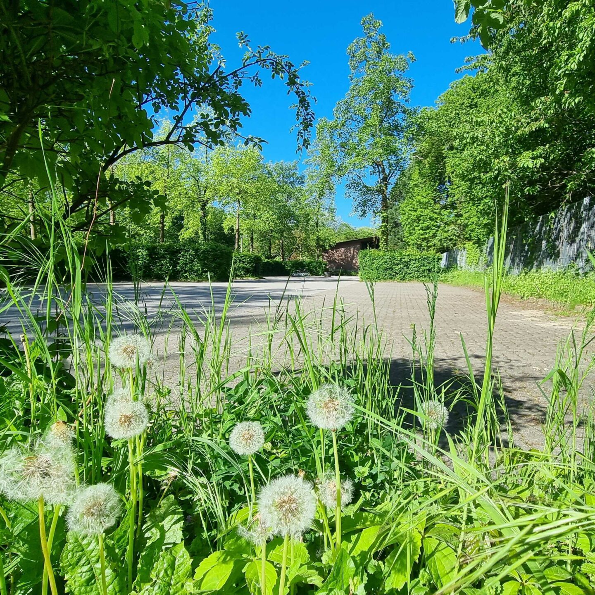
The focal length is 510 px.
**Question:** Give me the difference in range between pixel 548,481 and the dandelion seed near 36,473, the first being farther. I need it in metres. No need to be exact.
**Answer:** 0.11

**Question:** Quick one: depth of the dandelion stem near 337,490? I need it in metres. No need to be exact.
**Answer:** 0.39

**Question:** I want to know how far pixel 50,481 is from the camera. I need it in metres. No need to be exact.
**Answer:** 0.34

**Question:** Measure the dandelion seed near 36,473 to the dandelion stem near 337,490, straight line. I need it in metres. No need to be exact.
**Answer:** 0.21

**Question:** How much distance lies between pixel 548,481 and pixel 50,481, point to point? I need it in metres. No need to be exact.
**Answer:** 0.40

